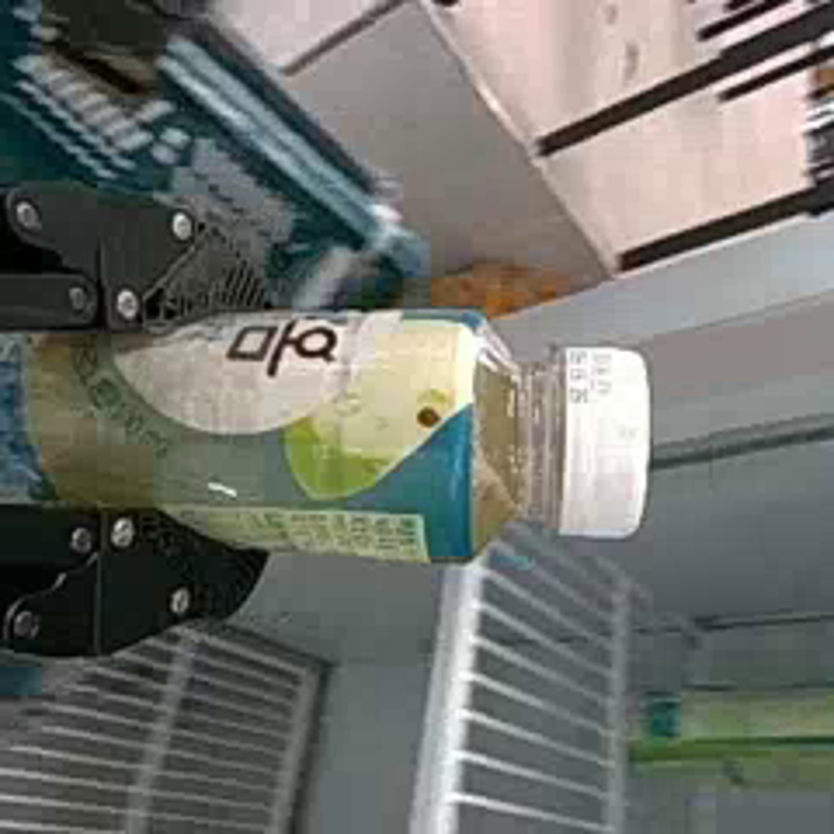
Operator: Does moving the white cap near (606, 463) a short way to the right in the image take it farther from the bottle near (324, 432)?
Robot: Yes.
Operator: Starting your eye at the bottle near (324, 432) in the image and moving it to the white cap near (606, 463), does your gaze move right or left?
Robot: Right.
